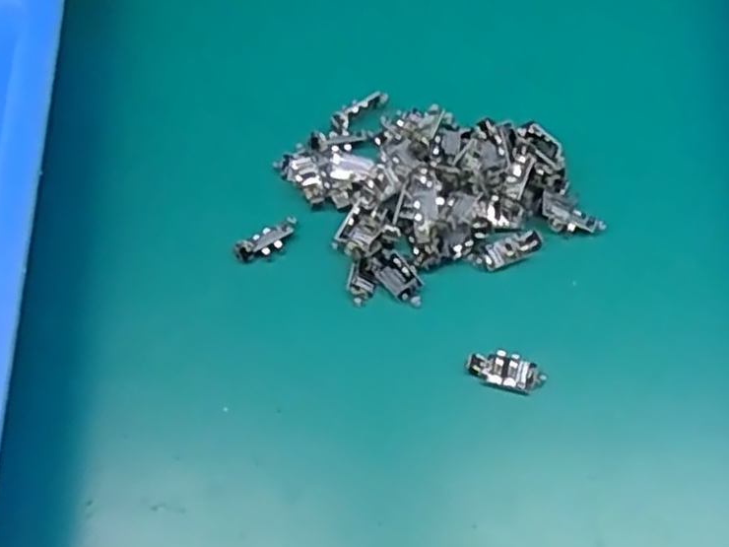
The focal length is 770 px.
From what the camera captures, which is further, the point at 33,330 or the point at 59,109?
the point at 59,109

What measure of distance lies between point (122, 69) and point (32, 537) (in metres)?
0.198

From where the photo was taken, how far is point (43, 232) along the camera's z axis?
0.928ft

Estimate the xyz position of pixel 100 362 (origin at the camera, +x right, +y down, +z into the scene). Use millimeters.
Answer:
(-101, 34, 297)

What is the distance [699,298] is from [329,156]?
0.157 meters

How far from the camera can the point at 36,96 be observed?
30.5 cm

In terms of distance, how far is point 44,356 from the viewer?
0.273 metres

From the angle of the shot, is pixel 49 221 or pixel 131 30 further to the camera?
pixel 131 30

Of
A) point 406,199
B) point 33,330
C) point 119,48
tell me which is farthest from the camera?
point 119,48

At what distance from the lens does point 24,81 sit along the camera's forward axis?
0.310 meters

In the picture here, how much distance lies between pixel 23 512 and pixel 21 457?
20 millimetres

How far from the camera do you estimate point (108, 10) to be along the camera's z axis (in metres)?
0.347

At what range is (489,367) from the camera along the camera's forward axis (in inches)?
10.81

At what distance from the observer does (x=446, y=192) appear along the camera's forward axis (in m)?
0.299

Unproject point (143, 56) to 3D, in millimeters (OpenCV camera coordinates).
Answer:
(-100, -98, 354)

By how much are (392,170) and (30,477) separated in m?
0.175

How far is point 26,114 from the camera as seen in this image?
11.72 inches

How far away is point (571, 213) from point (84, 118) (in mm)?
200

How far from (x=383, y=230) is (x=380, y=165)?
3.0 centimetres

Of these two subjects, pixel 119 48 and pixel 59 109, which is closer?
pixel 59 109

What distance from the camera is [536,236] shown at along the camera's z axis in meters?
0.296

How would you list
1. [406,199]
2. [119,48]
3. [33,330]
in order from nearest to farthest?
1. [33,330]
2. [406,199]
3. [119,48]

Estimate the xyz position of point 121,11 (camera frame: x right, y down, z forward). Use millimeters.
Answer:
(-109, -118, 351)
